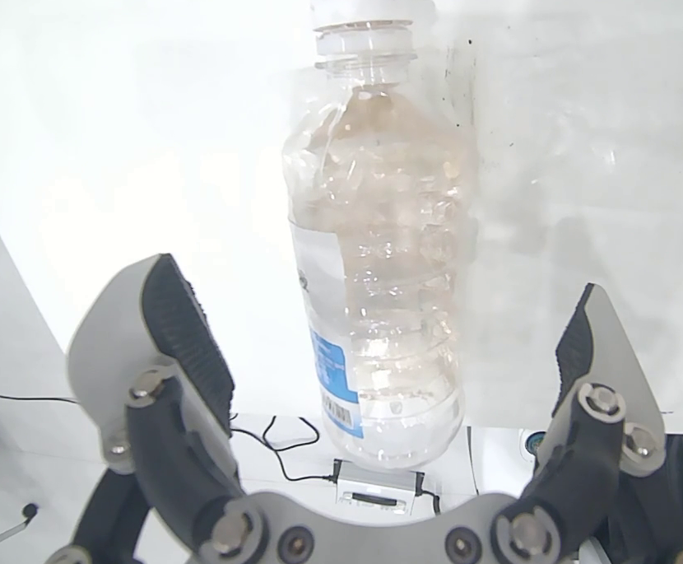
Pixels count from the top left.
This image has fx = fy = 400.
(1) When you look at this picture and think about how far things are from the camera, which would you say is nearer, point x=237, y=109 or point x=135, y=392?
Solution: point x=135, y=392
(2) When you look at this picture and think about how far things are from the camera, which would you say is nearer, point x=477, y=13 or point x=560, y=539?
Solution: point x=560, y=539
(3) When you look at this picture and think about how far things are from the camera, which would you say is nearer, point x=267, y=270 or point x=581, y=201?
Solution: point x=581, y=201
(4) What's the distance between point x=267, y=270 and point x=23, y=343? Use cm.
Solution: 142.1
(5) Point x=23, y=343 closer than 250 centimetres to the lens?
Solution: yes
(6) Point x=477, y=13 to point x=237, y=109, how far? Use cm.
Solution: 10.1
(7) how far is it point x=135, y=392 to point x=560, y=539
Use cm.
Solution: 8.5
